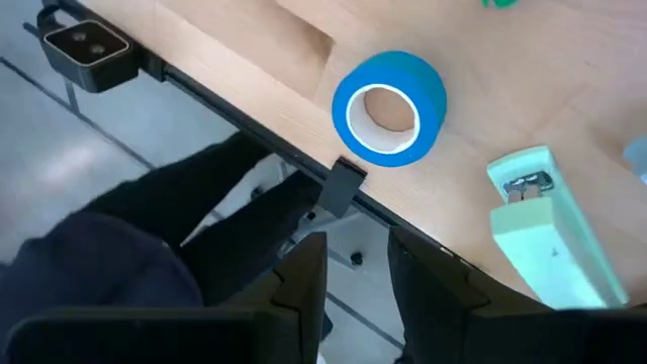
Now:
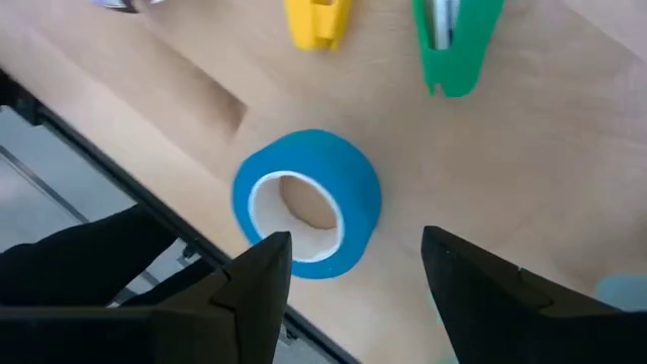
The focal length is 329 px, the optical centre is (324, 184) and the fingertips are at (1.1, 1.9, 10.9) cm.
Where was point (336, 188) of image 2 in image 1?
[413, 94]
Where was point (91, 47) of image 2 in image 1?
[204, 9]
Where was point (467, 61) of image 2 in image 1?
out of view
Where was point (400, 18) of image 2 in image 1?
out of view
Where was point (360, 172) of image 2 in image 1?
[430, 81]
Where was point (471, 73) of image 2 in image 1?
out of view
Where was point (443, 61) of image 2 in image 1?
out of view
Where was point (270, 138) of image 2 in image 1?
[355, 63]
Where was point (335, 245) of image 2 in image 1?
[412, 138]
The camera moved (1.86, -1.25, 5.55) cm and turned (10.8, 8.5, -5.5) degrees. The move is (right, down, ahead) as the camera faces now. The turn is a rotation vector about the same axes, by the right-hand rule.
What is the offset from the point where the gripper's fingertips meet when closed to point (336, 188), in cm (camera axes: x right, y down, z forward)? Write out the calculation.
Same point in image 1: (413, 94)
Lens distortion: small
Corrected for the turn = (413, 94) rotated by (-10.8, -8.5, 5.5) degrees = (365, 166)
Disparity in x = 365 − 336 = 29 px
Pixels from centre = 365 − 324 = 41 px
Depth = (focal length × move right − pixels from centre × move ahead) ÷ disparity = (329 × 1.86 − 41 × 5.55) ÷ 29 = (611.94 − 227.55) ÷ 29 = 384.39 ÷ 29 = 13.3 cm
Right of the camera = (x − centre x) × depth ÷ focal length = (336 − 324) × 13.3 ÷ 329 = 0.5 cm
Down from the camera = (y − centre y) × depth ÷ focal length = (188 − 184) × 13.3 ÷ 329 = 0.2 cm
From the fingertips = (right, down, depth) − fingertips = (0.5, 0.2, 13.3) − (1.1, 1.9, 10.9) = (-0.6, -1.7, 2.4) cm
Between the fingers? no
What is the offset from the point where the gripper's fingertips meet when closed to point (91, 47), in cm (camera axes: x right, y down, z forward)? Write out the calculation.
Same point in image 1: (204, 9)
Lens distortion: small
Corrected for the turn = (204, 9) rotated by (-10.8, -8.5, 5.5) degrees = (172, 62)
Disparity in x = 172 − 91 = 81 px
Pixels from centre = 172 − 324 = -152 px
Depth = (focal length × move right − pixels from centre × move ahead) ÷ disparity = (329 × 1.86 − (-152) × 5.55) ÷ 81 = (611.94 − (-843.6)) ÷ 81 = 1455.54 ÷ 81 = 18.0 cm
Right of the camera ≈ -12.9 cm
Down from the camera ≈ -7.6 cm
From the fingertips = (right, down, depth) − fingertips = (-12.9, -7.6, 18.0) − (1.1, 1.9, 10.9) = (-14.0, -9.5, 7.1) cm
Between the fingers? no
